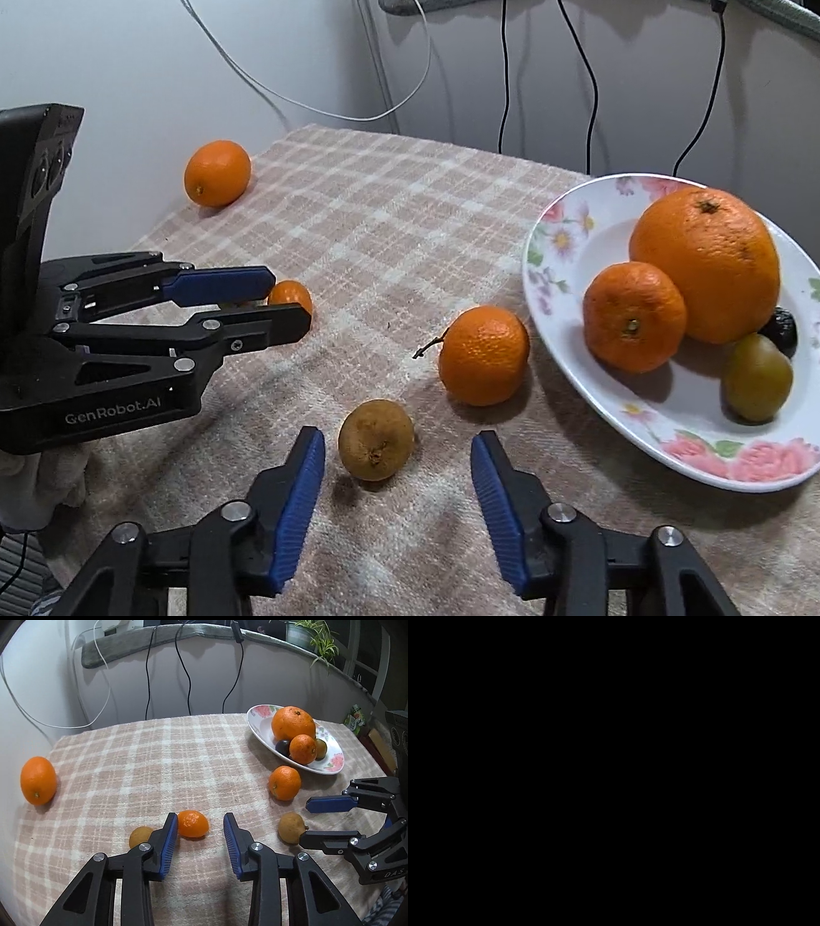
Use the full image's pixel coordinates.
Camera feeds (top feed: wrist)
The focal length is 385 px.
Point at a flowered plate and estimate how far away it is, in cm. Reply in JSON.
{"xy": [579, 347], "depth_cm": 12.6}
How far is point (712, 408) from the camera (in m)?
0.114
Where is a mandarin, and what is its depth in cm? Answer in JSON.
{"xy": [633, 315], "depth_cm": 10.4}
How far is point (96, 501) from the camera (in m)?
0.147
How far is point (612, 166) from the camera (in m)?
0.366
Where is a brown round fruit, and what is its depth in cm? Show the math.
Location: (376, 441)
Edge pixels: (345, 468), (406, 412)
Size in the image = sqrt((406 - 345)**2 + (468 - 412)**2) = 83 px
True size ~ 2.9 cm
Depth = focal length * true size / size in the image = 385 * 2.9 / 83 = 13.5 cm
